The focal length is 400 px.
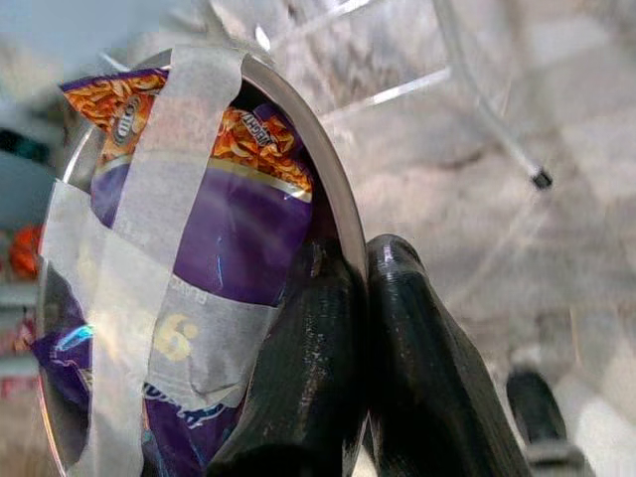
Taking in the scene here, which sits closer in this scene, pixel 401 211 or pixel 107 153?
pixel 107 153

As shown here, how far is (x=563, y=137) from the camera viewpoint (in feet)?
2.228

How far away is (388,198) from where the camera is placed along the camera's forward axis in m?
0.806

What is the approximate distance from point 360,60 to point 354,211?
2.898ft

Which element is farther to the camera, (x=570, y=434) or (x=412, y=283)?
(x=570, y=434)

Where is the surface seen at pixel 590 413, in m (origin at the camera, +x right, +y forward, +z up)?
(0.399, 0.590, -0.263)

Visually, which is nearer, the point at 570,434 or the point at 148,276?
the point at 148,276

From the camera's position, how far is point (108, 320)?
0.112 metres

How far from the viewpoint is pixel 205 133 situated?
0.109 m

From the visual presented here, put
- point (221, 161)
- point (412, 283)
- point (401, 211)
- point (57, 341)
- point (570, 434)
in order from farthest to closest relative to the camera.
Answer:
point (401, 211) → point (570, 434) → point (57, 341) → point (221, 161) → point (412, 283)

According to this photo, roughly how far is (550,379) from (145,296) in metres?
0.684

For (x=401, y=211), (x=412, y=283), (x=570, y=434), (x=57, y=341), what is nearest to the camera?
(x=412, y=283)

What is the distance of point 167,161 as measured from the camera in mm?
110

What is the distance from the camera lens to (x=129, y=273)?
0.110 meters

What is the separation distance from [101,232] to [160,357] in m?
0.041

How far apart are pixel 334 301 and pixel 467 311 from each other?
687 mm

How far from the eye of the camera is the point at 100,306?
0.114 m

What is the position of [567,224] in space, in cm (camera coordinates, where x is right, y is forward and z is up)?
(40.4, 65.1, 1.6)

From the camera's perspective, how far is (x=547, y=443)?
57.9 centimetres

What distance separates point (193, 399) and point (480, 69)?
819 mm

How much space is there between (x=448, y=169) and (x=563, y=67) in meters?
0.255

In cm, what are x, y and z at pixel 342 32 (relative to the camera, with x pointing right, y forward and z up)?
(5.6, 92.1, 46.0)

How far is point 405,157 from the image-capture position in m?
0.803
